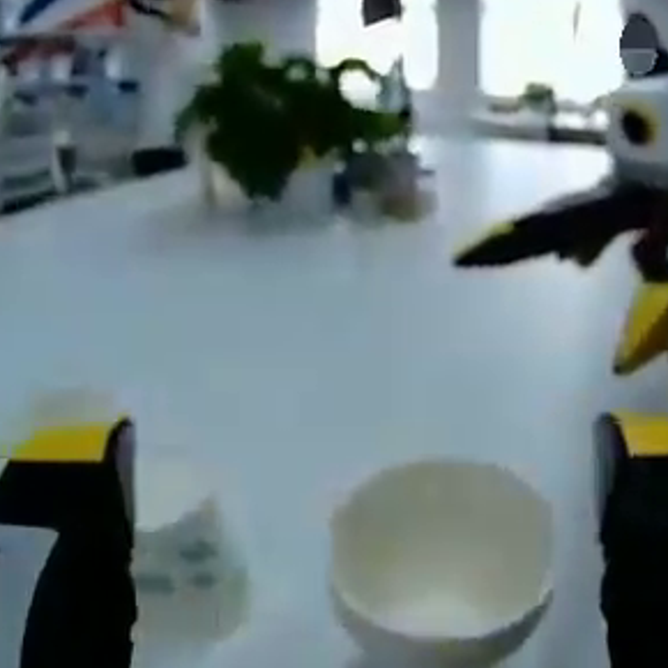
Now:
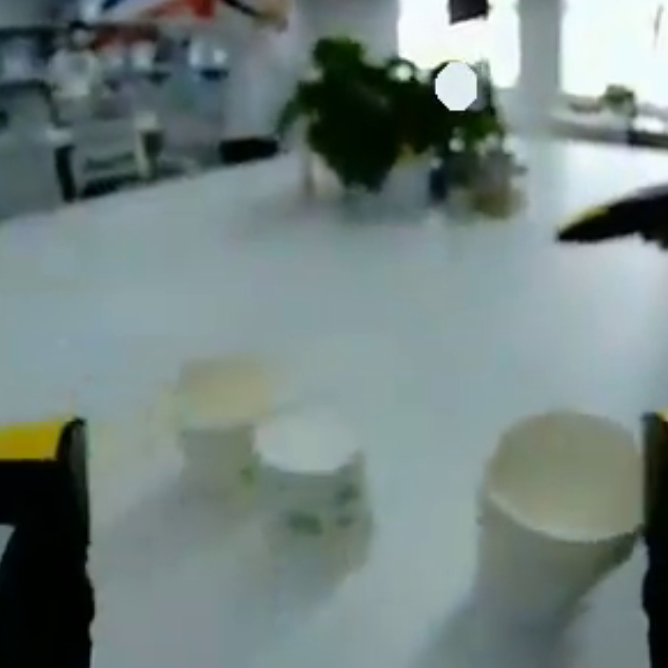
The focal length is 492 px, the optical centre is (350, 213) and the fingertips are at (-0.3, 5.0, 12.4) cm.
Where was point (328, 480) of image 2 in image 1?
[168, 537]
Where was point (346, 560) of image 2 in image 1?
[215, 623]
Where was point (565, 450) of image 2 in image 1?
[443, 502]
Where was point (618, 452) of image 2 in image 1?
[510, 504]
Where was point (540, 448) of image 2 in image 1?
[410, 499]
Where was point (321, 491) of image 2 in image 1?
[168, 548]
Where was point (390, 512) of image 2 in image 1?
[269, 565]
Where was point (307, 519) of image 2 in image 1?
[156, 578]
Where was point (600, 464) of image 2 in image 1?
[488, 518]
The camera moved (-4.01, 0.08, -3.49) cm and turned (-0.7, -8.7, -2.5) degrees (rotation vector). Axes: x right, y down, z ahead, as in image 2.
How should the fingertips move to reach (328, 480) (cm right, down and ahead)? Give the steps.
In image 1: (168, 537)
Lens distortion: too large to triangulate
Depth by eye ≈ 19.2 cm
Right of the camera ≈ -1.0 cm
Down from the camera ≈ 11.6 cm
From the fingertips = (right, down, depth) - fingertips = (-1.0, 11.6, 19.2) - (-0.3, 5.0, 12.4) = (-0.7, 6.6, 6.8) cm
Would the fingertips close on that exact spot? no
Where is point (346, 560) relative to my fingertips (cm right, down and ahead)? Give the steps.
In image 1: (215, 623)
Lens distortion: too large to triangulate
Depth by eye ≈ 21.3 cm
Right of the camera ≈ -0.2 cm
Down from the camera ≈ 18.4 cm
From the fingertips = (right, down, depth) - fingertips = (-0.2, 18.4, 21.3) - (-0.3, 5.0, 12.4) = (0.1, 13.4, 8.9) cm
Would the fingertips close on that exact spot? no
